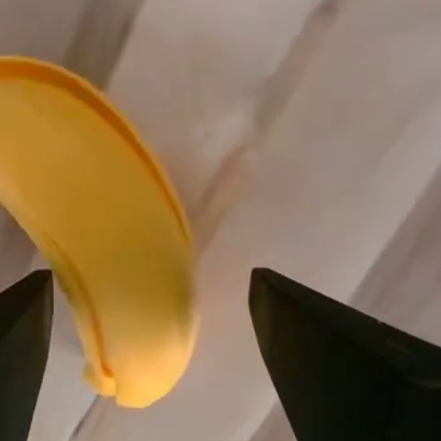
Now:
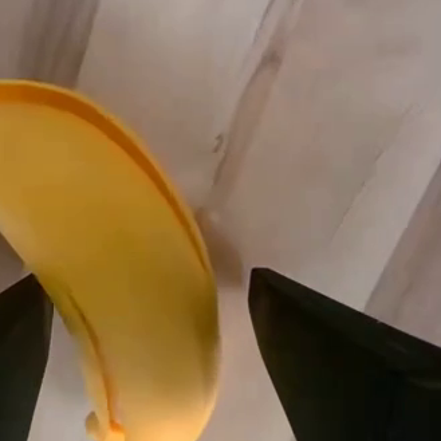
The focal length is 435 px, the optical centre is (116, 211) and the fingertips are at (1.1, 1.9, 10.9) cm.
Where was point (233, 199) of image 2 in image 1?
[271, 139]
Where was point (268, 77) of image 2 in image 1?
[320, 28]
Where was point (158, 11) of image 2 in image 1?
out of view
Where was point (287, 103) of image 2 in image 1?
[335, 54]
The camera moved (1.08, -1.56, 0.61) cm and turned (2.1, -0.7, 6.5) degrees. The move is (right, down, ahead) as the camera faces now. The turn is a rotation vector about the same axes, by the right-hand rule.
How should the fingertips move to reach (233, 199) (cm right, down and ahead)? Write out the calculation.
In image 1: (271, 139)
Lens distortion: small
Without the rotation = (271, 139) rotated by (-2.1, 0.7, -6.5) degrees = (268, 138)
Disparity in y = 138 − 199 = -61 px
Pixels from centre = 138 − 211 = -73 px
Depth = (focal length × move down − pixels from centre × move ahead) / disparity = (435 × (-1.56) − (-73) × 0.61) / (-61) = (-678.6 − (-44.53)) / (-61) = -634.07 / (-61) = 10.4 cm
Right of the camera = (x − centre x) × depth / focal length = (233 − 116) × 10.4 / 435 = 2.8 cm
Down from the camera = (y − centre y) × depth / focal length = (199 − 211) × 10.4 / 435 = -0.3 cm
From the fingertips = (right, down, depth) − fingertips = (2.8, -0.3, 10.4) − (1.1, 1.9, 10.9) = (1.7, -2.2, -0.5) cm
Between the fingers? no
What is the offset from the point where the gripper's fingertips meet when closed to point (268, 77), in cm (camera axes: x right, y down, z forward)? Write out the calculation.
In image 1: (320, 28)
Lens distortion: small
Without the rotation = (320, 28) rotated by (-2.1, 0.7, -6.5) degrees = (302, 24)
Disparity in y = 24 − 77 = -53 px
Pixels from centre = 24 − 211 = -187 px
Depth = (focal length × move down − pixels from centre × move ahead) / disparity = (435 × (-1.56) − (-187) × 0.61) / (-53) = (-678.6 − (-114.07)) / (-53) = -564.53 / (-53) = 10.7 cm
Right of the camera = (x − centre x) × depth / focal length = (268 − 116) × 10.7 / 435 = 3.7 cm
Down from the camera = (y − centre y) × depth / focal length = (77 − 211) × 10.7 / 435 = -3.3 cm
From the fingertips = (right, down, depth) − fingertips = (3.7, -3.3, 10.7) − (1.1, 1.9, 10.9) = (2.6, -5.2, -0.2) cm
Between the fingers? no
